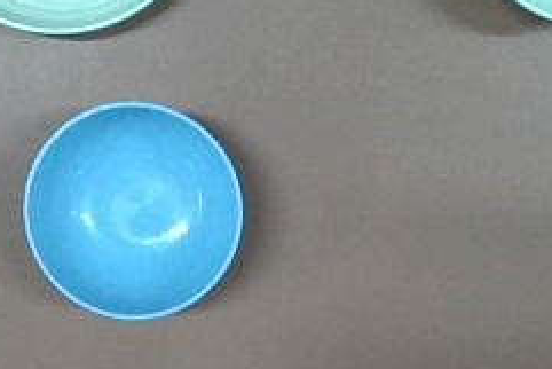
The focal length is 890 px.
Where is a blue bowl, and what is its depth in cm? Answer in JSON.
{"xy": [131, 205], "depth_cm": 59.3}
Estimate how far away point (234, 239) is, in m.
0.563
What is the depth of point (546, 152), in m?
0.578
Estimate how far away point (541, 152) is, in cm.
57.8
